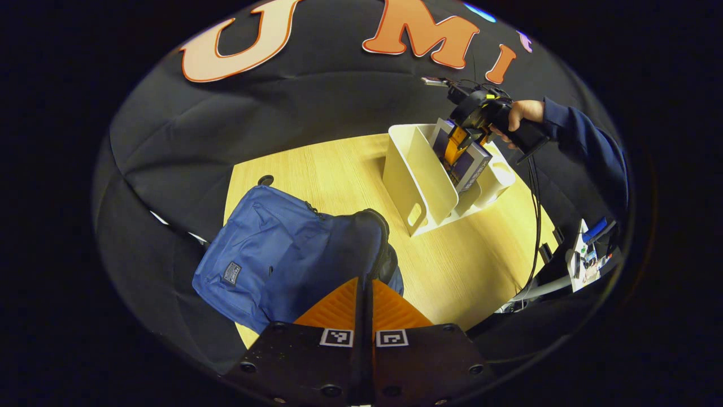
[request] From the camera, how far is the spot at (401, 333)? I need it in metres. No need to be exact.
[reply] about 0.06m
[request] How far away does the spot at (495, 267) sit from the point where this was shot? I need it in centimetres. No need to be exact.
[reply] about 39cm
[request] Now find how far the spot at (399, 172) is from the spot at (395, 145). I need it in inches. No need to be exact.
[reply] about 3in
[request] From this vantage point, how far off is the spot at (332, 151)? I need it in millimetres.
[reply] about 615mm
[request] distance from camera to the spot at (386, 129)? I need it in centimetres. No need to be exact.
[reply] about 64cm
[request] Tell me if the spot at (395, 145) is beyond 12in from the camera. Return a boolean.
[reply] true
